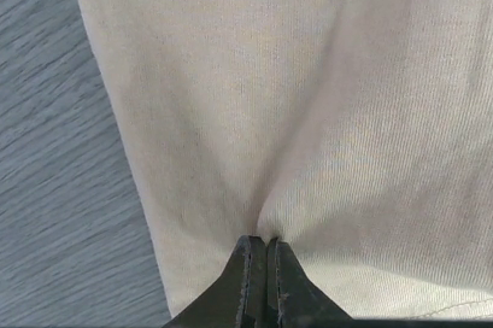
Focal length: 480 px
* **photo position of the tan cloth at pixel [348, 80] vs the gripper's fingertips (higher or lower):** higher
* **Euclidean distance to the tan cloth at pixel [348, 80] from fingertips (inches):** 2.3
